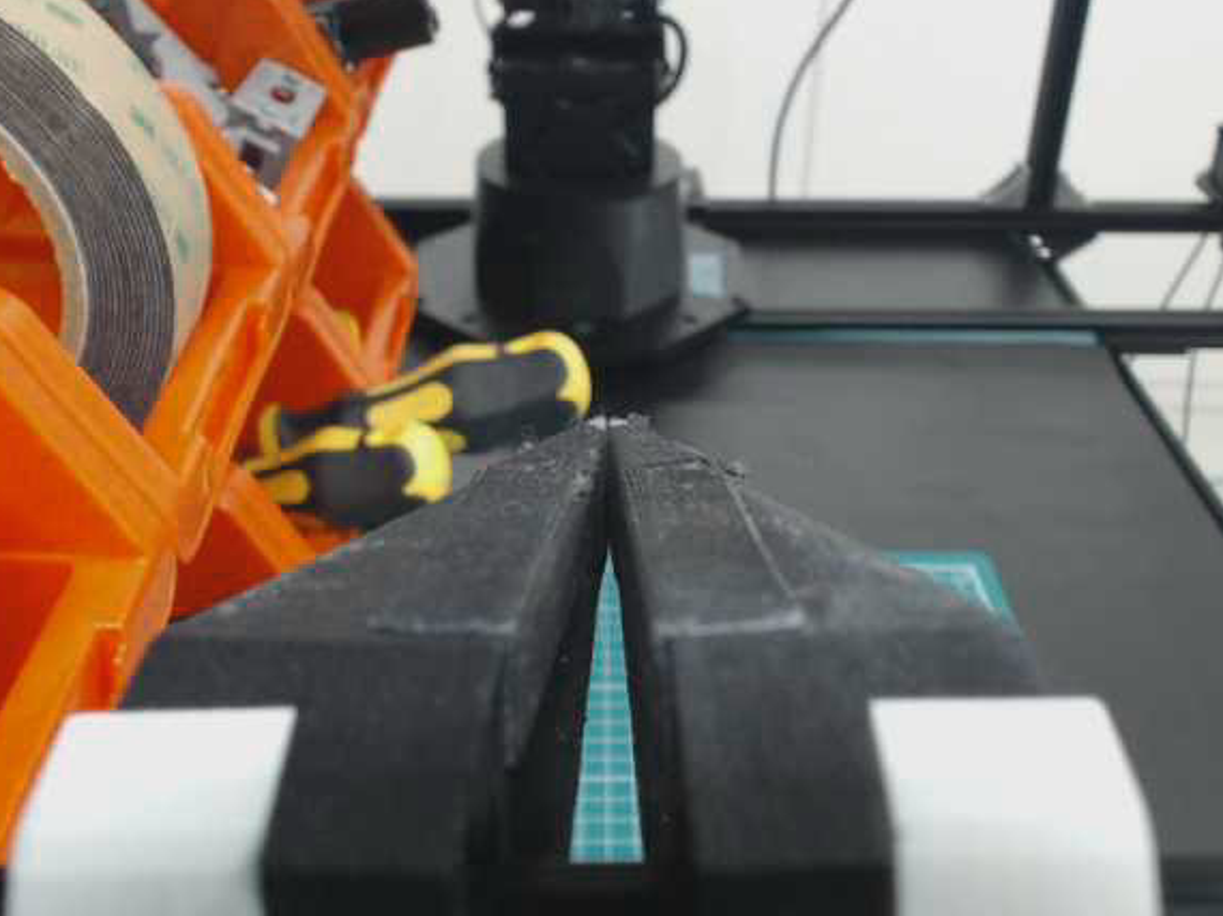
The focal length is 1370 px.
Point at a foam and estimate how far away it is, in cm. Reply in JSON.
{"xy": [91, 209], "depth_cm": 24.1}
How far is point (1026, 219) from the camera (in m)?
0.960
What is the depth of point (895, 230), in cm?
96.0
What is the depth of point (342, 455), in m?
0.374
